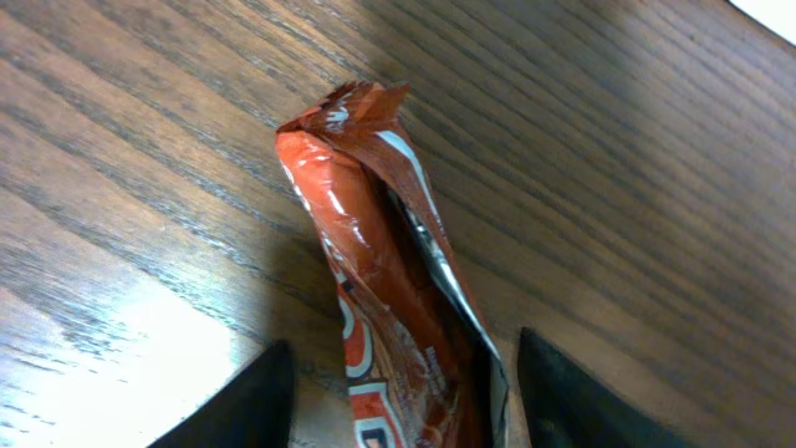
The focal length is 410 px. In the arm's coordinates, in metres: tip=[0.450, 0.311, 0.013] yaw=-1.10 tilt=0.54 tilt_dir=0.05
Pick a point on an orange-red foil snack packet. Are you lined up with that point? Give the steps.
Orange-red foil snack packet: at (424, 367)
Going straight down, the gripper lands at: (393, 370)
Error right in the image ≈ 0.001 m
Error up in the image ≈ 0.006 m
Image right, in the arm's axes = (cos(yaw), sin(yaw)) = (cos(-1.10), sin(-1.10)) = (0.454, -0.891)
Image up, in the arm's axes = (-sin(yaw), cos(yaw)) = (0.891, 0.454)
Move = error right × image right + error up × image up = 0.001 × (0.454, -0.891) + 0.006 × (0.891, 0.454) = (0.006, 0.002) m
New position = tip + move = (0.450, 0.311) + (0.006, 0.002) = (0.456, 0.313) m
Length of the move = √(0.006² + 0.002²) = 0.006 m
Lined up (within 0.02 m)? 0.006 < 0.02, so yes
